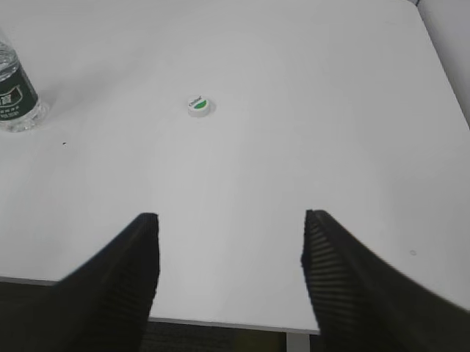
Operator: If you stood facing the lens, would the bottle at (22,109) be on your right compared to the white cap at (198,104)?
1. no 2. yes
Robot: 2
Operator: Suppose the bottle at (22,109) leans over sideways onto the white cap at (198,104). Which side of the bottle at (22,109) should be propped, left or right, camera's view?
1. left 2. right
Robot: 2
